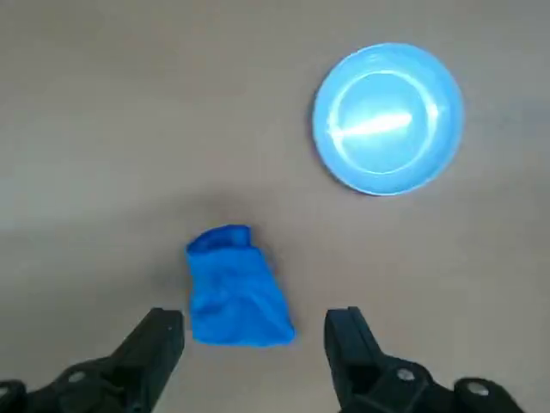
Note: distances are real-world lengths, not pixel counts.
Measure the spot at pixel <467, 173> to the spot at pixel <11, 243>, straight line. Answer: around 26.2 inches
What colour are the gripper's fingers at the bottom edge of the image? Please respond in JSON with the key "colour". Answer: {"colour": "black"}
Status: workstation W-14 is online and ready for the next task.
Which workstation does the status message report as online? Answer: Workstation W-14
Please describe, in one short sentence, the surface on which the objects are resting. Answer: The objects are resting on a plain, greyish-beige surface.
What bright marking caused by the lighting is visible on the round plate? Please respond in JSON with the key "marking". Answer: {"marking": "a bright white streak of reflected light"}
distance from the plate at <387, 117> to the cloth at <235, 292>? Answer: around 12.5 inches
